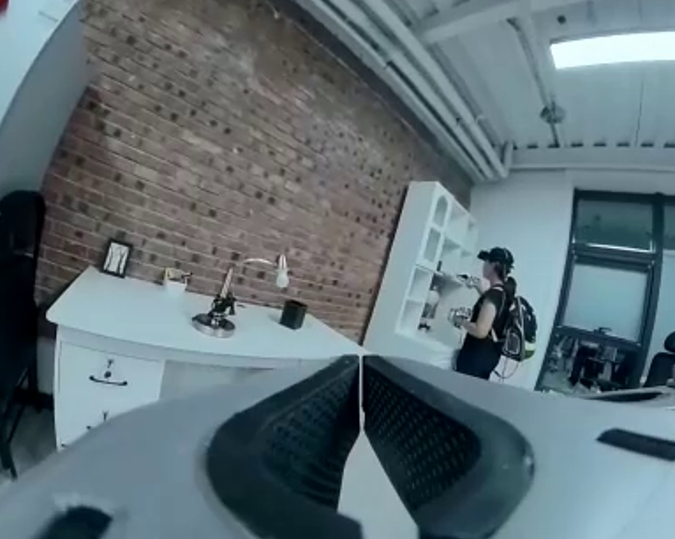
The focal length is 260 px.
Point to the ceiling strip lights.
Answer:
[652,50]

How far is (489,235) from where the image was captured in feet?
8.90

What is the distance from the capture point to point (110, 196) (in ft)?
3.06

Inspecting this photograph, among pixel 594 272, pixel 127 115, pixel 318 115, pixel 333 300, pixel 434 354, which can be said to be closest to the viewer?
pixel 127 115

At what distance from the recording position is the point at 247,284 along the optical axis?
144.0 centimetres

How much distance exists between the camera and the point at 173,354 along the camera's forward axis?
28.24 inches

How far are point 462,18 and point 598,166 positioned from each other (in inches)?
80.80

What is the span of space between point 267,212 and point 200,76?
77.7 cm

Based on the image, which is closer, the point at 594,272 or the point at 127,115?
the point at 127,115

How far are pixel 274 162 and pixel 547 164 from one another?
2.77 m

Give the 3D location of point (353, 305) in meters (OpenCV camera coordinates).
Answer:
(0.116, 0.271, 1.989)

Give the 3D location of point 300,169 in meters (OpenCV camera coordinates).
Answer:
(-0.223, -0.578, 1.480)

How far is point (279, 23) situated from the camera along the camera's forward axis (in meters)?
1.14

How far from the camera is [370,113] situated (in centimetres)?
170.7

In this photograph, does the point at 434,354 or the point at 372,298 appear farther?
the point at 372,298

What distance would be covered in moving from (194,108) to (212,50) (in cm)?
32.8

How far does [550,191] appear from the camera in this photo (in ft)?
7.48

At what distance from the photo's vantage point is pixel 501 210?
8.678 ft
